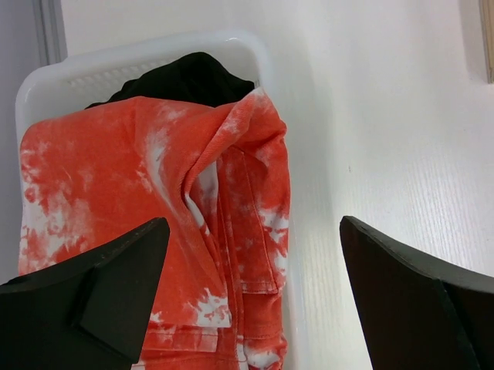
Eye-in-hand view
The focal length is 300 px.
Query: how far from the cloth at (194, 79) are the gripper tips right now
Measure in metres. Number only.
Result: 0.163
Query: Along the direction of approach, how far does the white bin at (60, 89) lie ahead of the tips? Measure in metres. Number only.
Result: 0.191
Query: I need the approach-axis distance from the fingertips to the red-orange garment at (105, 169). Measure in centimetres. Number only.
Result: 9.5
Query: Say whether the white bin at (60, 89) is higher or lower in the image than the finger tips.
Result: higher
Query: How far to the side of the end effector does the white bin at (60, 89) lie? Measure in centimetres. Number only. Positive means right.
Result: -19.9
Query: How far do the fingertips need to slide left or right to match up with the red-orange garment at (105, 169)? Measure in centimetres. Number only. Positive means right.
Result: -12.8
